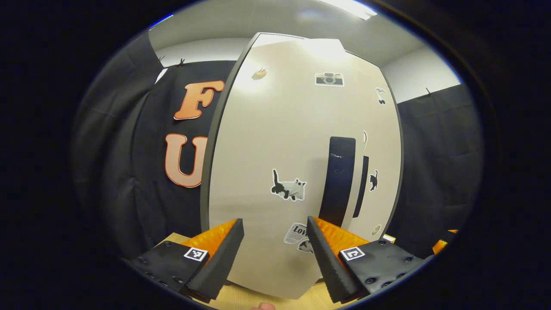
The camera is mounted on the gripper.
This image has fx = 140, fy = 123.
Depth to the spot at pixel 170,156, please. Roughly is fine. Close to 25 inches.
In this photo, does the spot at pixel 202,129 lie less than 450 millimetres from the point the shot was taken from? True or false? False
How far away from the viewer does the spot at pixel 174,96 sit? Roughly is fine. 25 inches, roughly.
